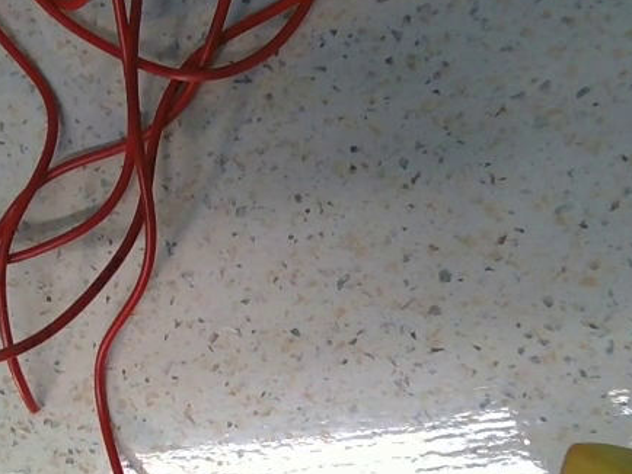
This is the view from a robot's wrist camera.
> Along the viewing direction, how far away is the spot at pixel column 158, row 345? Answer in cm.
18
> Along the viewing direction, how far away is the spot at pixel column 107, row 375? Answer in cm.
18
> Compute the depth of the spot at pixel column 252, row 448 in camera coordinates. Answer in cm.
18
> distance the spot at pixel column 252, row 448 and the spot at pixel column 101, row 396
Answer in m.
0.05
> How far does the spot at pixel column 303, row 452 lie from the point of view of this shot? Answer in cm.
18
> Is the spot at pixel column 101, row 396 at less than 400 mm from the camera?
Yes
